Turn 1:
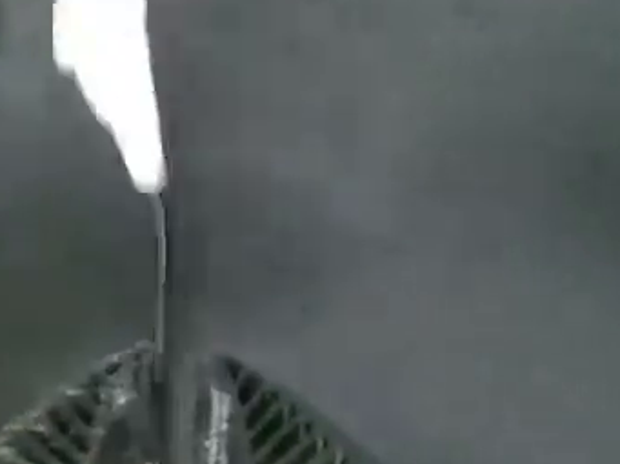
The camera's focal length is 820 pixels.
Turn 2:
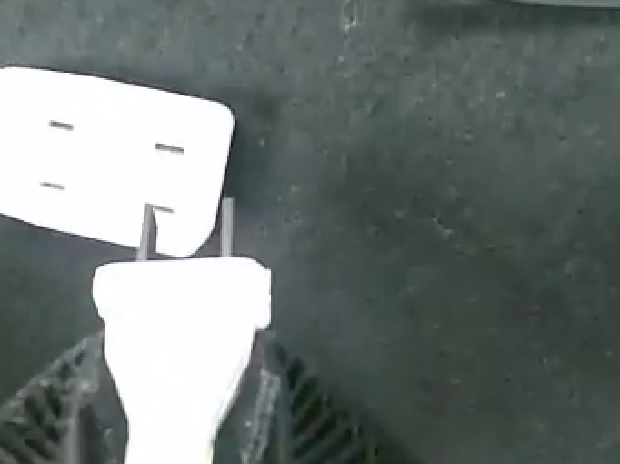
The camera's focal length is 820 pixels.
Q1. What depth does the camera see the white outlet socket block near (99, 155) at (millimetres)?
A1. 159 mm

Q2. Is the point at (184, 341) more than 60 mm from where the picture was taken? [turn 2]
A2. yes

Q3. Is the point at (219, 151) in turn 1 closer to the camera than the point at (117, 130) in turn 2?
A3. no

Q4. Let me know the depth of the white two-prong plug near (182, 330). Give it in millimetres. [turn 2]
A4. 116 mm

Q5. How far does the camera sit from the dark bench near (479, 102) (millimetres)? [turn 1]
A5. 210 mm

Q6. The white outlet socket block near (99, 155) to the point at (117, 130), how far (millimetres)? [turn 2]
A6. 6 mm

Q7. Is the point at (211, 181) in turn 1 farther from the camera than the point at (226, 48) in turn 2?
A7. yes

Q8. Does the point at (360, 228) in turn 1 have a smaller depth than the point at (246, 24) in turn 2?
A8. no

